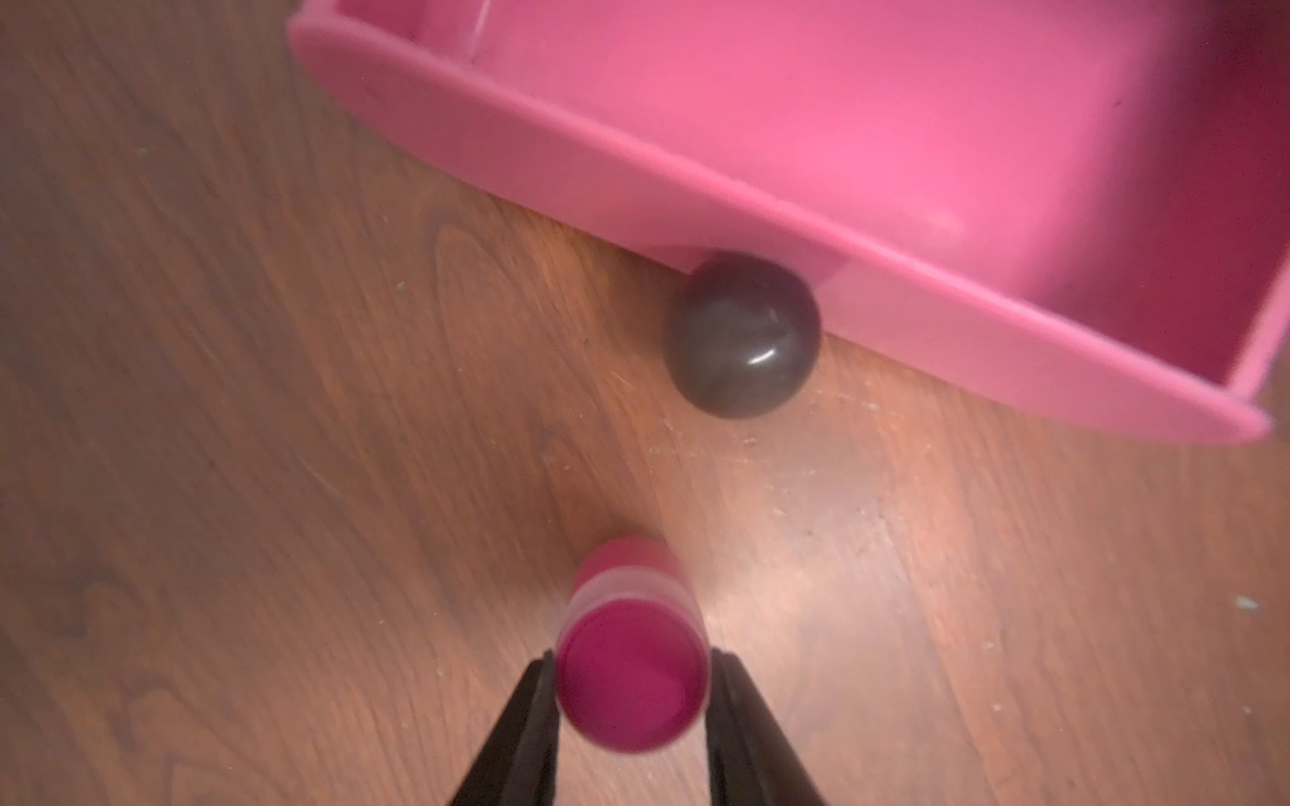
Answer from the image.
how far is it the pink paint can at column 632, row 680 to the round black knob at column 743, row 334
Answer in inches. 2.5 in
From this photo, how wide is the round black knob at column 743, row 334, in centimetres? 3.0 cm
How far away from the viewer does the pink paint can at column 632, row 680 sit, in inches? 3.3 in
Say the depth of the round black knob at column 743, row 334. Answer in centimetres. 8.4 cm
